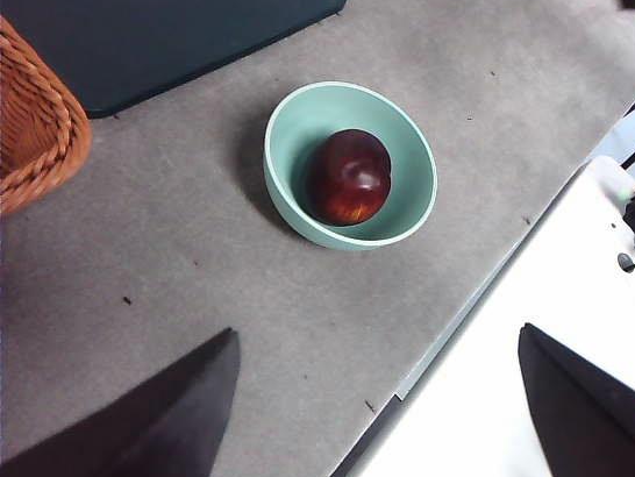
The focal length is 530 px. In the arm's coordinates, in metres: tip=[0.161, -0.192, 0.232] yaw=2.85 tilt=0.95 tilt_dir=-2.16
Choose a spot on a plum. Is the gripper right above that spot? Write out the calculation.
Plum: pixel (348, 177)
Going straight down, the gripper lands at: (237, 451)
Gap right in the picture ≈ 0.040 m
Gap up in the picture ≈ 0.156 m
Picture right, in the arm's axes = (cos(yaw), sin(yaw)) = (cos(2.85), sin(2.85)) = (-0.958, 0.287)
Picture up, in the arm's axes = (-sin(yaw), cos(yaw)) = (-0.287, -0.958)
Move = gap right * picture right + gap up * picture up = 0.040 * (-0.958, 0.287) + 0.156 * (-0.287, -0.958) = (-0.083, -0.138) m
Target = tip + move = (0.161, -0.192) + (-0.083, -0.138) = (0.078, -0.330) m
Distance to move = sqrt((-0.083)^2 + (-0.138)^2) = 0.161 m
Lined up (within 0.02 m)? 0.161 >= 0.02, so no
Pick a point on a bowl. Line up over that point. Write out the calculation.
Bowl: pixel (287, 126)
Going straight down, the gripper lands at: (237, 451)
Gap right in the picture ≈ 0.001 m
Gap up in the picture ≈ 0.200 m
Picture right, in the arm's axes = (cos(yaw), sin(yaw)) = (cos(2.85), sin(2.85)) = (-0.958, 0.287)
Picture up, in the arm's axes = (-sin(yaw), cos(yaw)) = (-0.287, -0.958)
Move = gap right * picture right + gap up * picture up = 0.001 * (-0.958, 0.287) + 0.200 * (-0.287, -0.958) = (-0.058, -0.191) m
Target = tip + move = (0.161, -0.192) + (-0.058, -0.191) = (0.103, -0.383) m
Distance to move = sqrt((-0.058)^2 + (-0.191)^2) = 0.200 m
Lined up before the move (within 0.02 m)? 0.200 >= 0.02, so no
